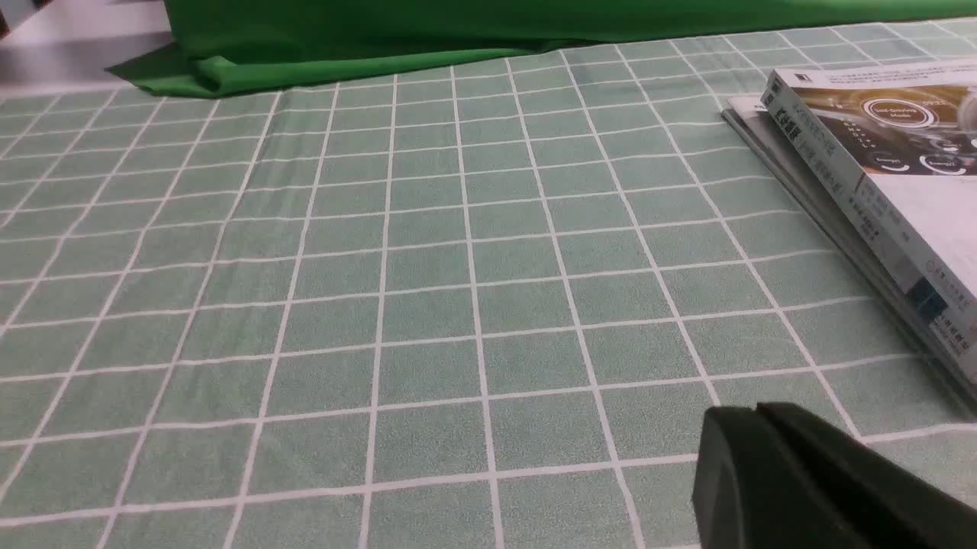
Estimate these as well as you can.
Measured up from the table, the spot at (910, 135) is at 0.035 m.
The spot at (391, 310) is 0.000 m above the table.
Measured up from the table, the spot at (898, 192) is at 0.035 m.
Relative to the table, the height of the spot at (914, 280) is 0.018 m.
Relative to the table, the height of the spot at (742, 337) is 0.000 m.
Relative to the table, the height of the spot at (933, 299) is 0.018 m.
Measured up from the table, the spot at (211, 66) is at 0.027 m.
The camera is 0.226 m above the table.
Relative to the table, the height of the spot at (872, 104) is 0.035 m.
